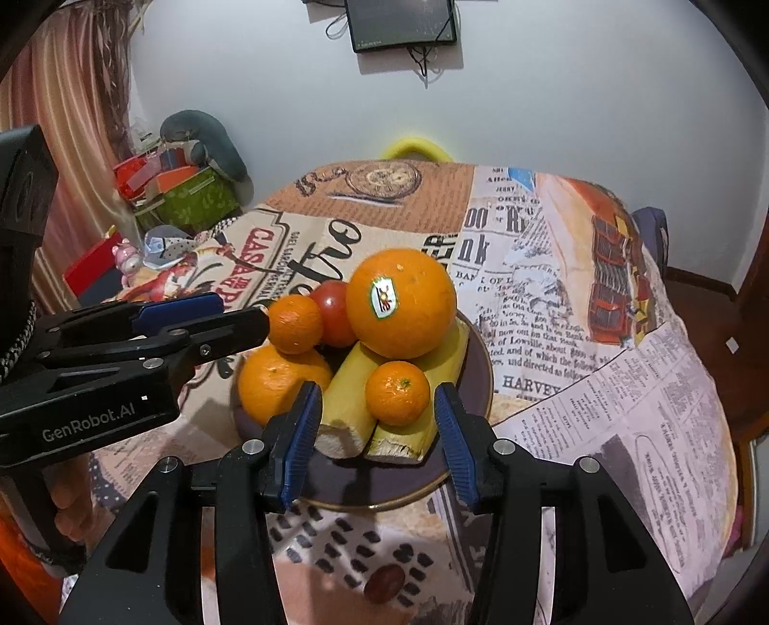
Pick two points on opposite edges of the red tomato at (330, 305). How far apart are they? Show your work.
Real size ~ 4.6 cm
Endpoints: (326, 282), (339, 347)
Apparent size = sqrt((339 - 326)**2 + (347 - 282)**2) = 66 px
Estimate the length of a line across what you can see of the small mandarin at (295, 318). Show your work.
Real size ~ 3.6 cm
Endpoints: (295, 294), (296, 354)
Apparent size = sqrt((296 - 295)**2 + (354 - 294)**2) = 60 px
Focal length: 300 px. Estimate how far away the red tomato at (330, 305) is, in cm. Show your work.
Distance from the camera = focal length * real size / apparent size = 300 * 4.6 / 66 = 20.9 cm
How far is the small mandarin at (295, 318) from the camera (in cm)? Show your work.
Distance from the camera = focal length * real size / apparent size = 300 * 3.6 / 60 = 18.0 cm
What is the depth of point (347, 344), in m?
0.20
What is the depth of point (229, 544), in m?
0.04
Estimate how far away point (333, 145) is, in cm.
115.4
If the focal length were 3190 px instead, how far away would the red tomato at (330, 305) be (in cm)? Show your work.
Distance from the camera = focal length * real size / apparent size = 3190 * 4.6 / 66 = 222.3 cm
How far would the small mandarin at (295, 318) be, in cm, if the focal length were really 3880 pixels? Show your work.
Distance from the camera = focal length * real size / apparent size = 3880 * 3.6 / 60 = 232.8 cm
